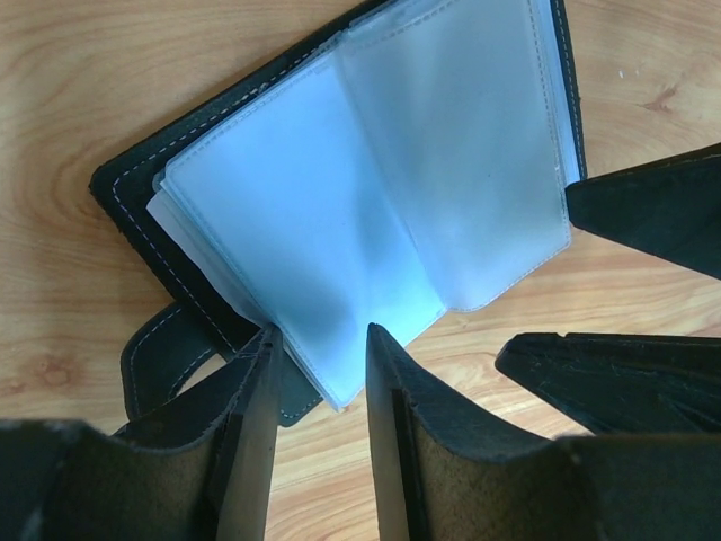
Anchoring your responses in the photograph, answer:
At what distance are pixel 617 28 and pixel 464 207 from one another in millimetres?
106

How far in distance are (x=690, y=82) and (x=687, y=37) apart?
0.070 feet

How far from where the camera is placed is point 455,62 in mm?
140

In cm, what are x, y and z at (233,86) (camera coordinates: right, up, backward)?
(-3.2, 4.7, -12.1)

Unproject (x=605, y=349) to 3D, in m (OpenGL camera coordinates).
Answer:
(0.054, -0.018, -0.111)

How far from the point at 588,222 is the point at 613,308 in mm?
121

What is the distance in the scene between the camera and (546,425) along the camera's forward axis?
0.875 ft

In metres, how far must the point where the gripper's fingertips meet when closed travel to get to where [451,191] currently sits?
0.059

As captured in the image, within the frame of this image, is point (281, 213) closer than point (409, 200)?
Yes

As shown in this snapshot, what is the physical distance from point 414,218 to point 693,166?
7.5 centimetres

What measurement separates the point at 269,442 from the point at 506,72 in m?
0.125

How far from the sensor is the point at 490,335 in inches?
8.46

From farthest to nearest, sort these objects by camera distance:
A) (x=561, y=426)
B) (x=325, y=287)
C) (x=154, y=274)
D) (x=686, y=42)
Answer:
1. (x=561, y=426)
2. (x=686, y=42)
3. (x=325, y=287)
4. (x=154, y=274)

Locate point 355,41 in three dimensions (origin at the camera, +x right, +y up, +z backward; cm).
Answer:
(-0.2, 6.0, -12.8)

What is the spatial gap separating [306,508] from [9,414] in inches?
4.47

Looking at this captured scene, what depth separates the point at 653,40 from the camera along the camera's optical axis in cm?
20.9

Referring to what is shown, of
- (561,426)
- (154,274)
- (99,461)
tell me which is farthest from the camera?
(561,426)

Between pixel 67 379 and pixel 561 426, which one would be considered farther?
pixel 561 426

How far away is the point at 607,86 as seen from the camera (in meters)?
0.203

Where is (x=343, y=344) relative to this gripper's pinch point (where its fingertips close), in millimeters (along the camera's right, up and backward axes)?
(6, -4, -5)

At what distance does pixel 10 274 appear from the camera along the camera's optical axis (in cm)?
10.8

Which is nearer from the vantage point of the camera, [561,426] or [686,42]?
[686,42]

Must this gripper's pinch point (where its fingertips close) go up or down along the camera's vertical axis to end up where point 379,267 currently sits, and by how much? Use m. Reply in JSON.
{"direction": "up", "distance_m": 0.020}

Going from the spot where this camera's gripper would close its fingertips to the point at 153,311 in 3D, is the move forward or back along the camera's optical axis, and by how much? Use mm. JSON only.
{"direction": "back", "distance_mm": 19}

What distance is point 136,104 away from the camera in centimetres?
11.2

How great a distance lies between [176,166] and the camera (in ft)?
0.367

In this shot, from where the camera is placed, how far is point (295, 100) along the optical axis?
12.4 cm
